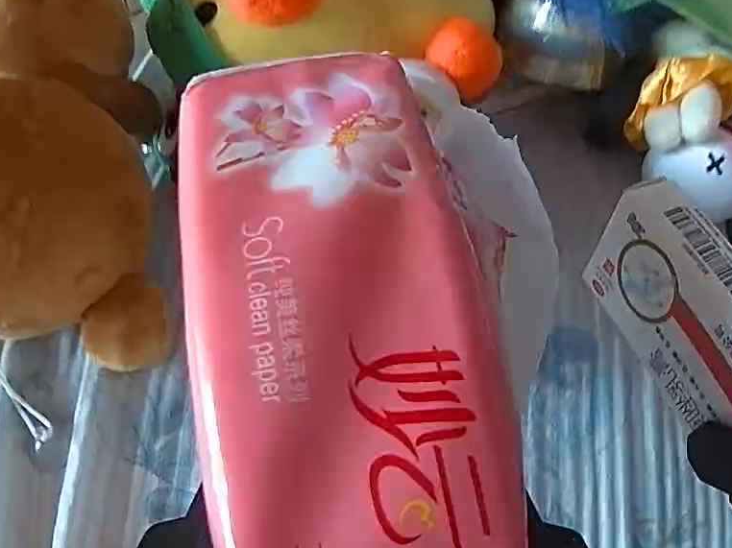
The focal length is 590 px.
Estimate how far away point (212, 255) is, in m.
0.093
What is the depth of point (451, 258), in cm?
9.3
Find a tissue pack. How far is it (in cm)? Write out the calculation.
Position in the image: (359, 364)
Endpoints: (192, 403), (508, 370)
Size in pixels = sqrt((508 - 192)^2 + (403 - 370)^2) = 318 px
Real size: about 4.9 cm
Distance from the camera = focal length * real size / size in pixels = 590 * 4.9 / 318 = 9.1 cm
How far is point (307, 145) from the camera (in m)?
0.100
